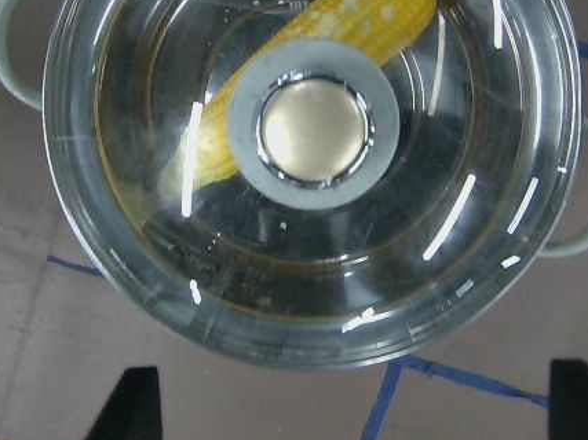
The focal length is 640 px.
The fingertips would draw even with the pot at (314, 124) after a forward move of 77 mm.
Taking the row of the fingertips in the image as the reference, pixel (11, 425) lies below it.
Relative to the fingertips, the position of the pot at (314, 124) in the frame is higher.
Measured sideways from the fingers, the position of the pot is 8 mm to the left.
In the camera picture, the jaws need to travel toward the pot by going up.
